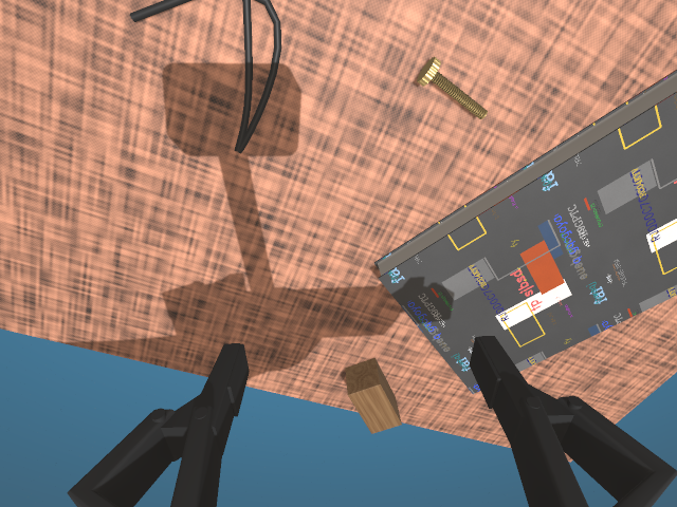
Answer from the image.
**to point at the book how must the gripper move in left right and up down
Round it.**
Right 5 in and up 1 in

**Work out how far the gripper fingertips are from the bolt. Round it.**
About 6 in

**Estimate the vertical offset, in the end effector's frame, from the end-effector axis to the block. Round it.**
Down 4 in

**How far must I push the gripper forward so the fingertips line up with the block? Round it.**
About 3 in

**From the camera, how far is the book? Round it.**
About 9 in

